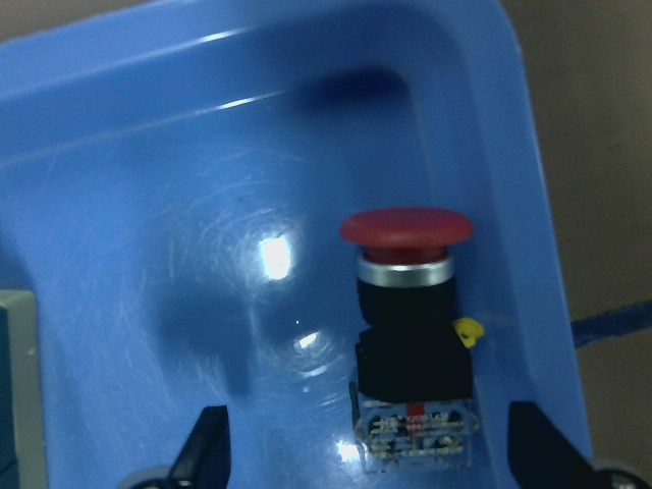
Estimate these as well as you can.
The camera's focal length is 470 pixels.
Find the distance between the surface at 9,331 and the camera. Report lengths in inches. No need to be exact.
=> Depth: 6 in.
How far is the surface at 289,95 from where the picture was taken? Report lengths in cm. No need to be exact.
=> I'd estimate 15 cm.
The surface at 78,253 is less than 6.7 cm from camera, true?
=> no
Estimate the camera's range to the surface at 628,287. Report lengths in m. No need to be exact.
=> Roughly 0.17 m.
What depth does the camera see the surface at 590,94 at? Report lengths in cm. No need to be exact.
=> Its depth is about 15 cm.
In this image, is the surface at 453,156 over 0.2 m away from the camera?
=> no
